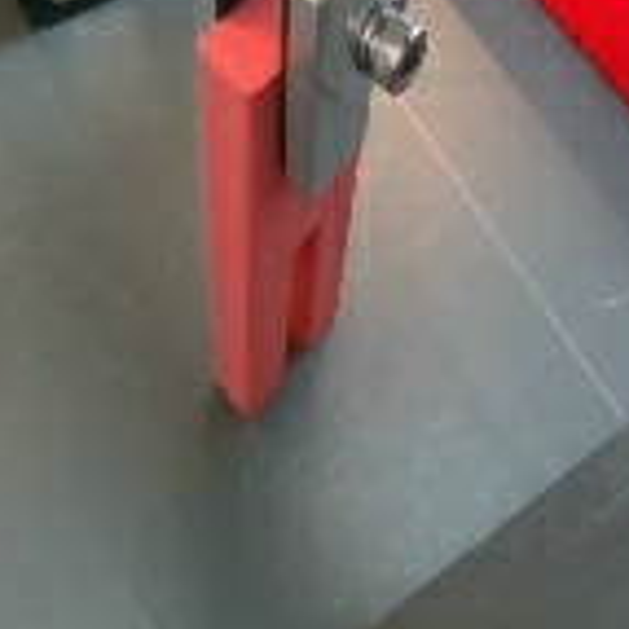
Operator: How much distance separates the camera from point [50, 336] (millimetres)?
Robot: 211 mm
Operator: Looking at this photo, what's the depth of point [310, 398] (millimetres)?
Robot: 211 mm
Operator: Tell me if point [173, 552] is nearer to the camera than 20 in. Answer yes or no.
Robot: Yes
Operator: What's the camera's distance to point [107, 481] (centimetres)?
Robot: 19.5 cm
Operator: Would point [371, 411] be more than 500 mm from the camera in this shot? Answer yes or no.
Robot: No
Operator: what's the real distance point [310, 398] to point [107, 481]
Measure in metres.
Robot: 0.062 m
